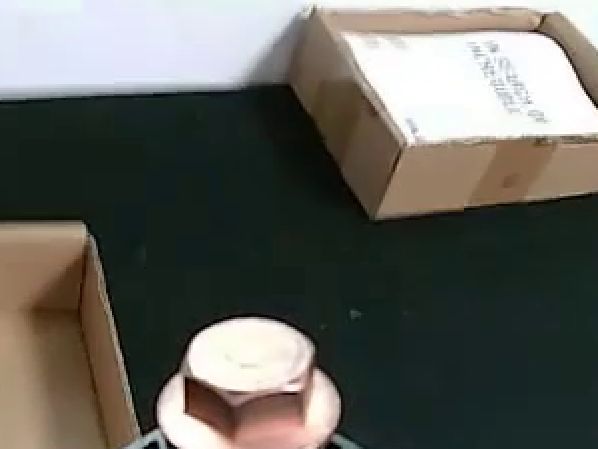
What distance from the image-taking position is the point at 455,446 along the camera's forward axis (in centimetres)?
40.8

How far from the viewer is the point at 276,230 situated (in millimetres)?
497

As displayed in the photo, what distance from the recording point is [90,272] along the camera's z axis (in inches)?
15.33

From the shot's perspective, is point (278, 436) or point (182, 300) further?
point (182, 300)

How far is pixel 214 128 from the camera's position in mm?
553

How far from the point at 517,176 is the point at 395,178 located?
0.09 meters

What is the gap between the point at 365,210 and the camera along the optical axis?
0.52m

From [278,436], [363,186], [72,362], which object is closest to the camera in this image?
[278,436]

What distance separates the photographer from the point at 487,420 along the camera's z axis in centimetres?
42.3

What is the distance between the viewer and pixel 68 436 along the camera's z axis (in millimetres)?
368

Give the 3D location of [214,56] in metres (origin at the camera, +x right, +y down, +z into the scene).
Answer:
(-0.052, -0.102, 0.566)

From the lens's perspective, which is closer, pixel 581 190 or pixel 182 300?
pixel 182 300

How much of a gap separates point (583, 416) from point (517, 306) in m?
0.07

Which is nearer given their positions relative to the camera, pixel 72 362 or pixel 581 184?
pixel 72 362

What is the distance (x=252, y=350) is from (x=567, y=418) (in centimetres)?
35.5

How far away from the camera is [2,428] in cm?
36.1

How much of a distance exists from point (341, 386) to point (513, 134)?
184mm

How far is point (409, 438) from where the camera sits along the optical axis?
1.337 ft

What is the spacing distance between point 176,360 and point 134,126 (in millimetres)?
174

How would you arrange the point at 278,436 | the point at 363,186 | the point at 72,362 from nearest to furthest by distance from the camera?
the point at 278,436 < the point at 72,362 < the point at 363,186

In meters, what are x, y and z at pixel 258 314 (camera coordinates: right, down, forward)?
(-0.020, 0.045, 0.448)

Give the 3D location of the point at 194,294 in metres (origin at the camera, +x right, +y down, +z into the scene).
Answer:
(-0.052, 0.035, 0.450)

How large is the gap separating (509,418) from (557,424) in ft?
0.08
